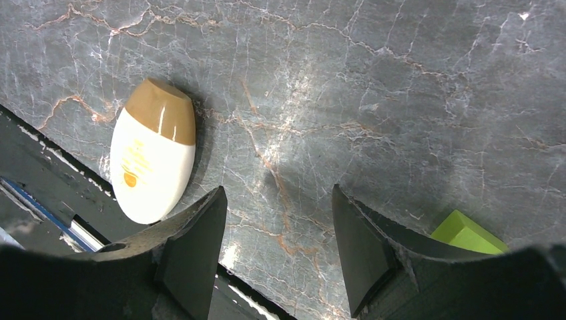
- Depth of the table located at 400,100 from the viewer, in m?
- 0.139 metres.
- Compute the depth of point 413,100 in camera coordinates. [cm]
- 13.7 centimetres.
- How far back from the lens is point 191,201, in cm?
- 19.8 centimetres.
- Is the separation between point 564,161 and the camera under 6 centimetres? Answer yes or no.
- No.
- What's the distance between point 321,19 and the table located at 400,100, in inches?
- 2.3 inches.
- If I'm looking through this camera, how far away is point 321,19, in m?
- 0.148 metres.
